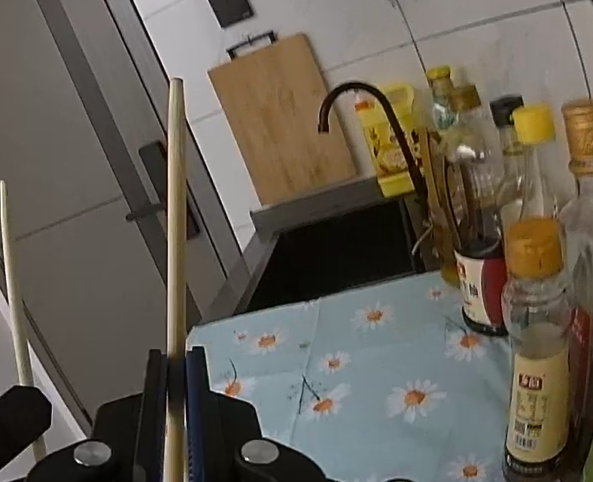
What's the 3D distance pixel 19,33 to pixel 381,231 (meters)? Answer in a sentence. The distance from pixel 19,33 to pixel 381,231 is 1.154 m.
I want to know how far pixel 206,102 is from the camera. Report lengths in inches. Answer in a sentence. Pixel 206,102 has a depth from the camera of 43.6 in.
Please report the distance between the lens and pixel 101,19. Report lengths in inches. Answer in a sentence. Pixel 101,19 is at a depth of 41.7 in.
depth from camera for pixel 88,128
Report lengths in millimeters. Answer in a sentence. Relative to the camera, pixel 88,128 sits at a depth of 1186 mm.
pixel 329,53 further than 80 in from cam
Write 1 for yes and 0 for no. 0
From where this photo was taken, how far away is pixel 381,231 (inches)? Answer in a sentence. Looking through the camera, pixel 381,231 is about 42.0 in away.
